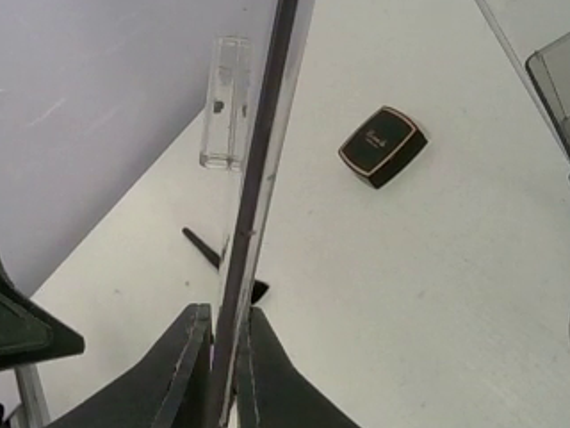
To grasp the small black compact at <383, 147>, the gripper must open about 66 mm.
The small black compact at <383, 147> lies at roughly 613 mm from the camera.
